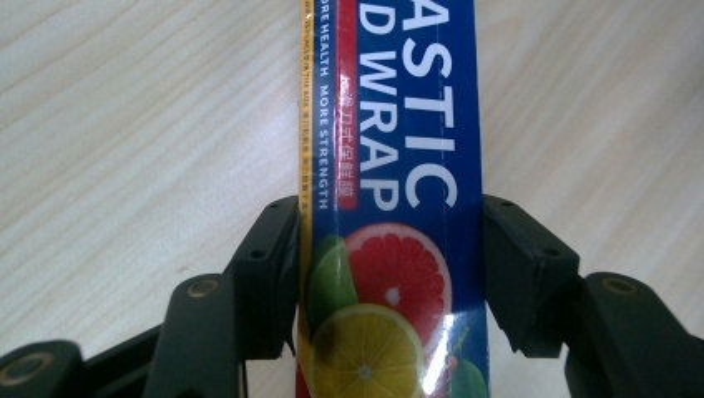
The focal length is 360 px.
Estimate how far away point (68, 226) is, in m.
0.132
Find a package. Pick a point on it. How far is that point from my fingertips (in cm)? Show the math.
Where the fingertips would meet: pixel (382, 223), depth ≈ 11.4 cm
Package: pixel (392, 315), depth ≈ 8.5 cm
Forward = object depth - fingertip depth = 8.5 - 11.4 = -2.9 cm
Right of the fingertips ≈ 0.0 cm
Down from the fingertips ≈ 2.0 cm
Distance = sqrt(forward^2 + right^2 + down^2) = sqrt((-2.9)^2 + 0.0^2 + 2.0^2) = 3.5 cm
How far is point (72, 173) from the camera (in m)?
0.134
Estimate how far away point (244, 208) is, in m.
0.144
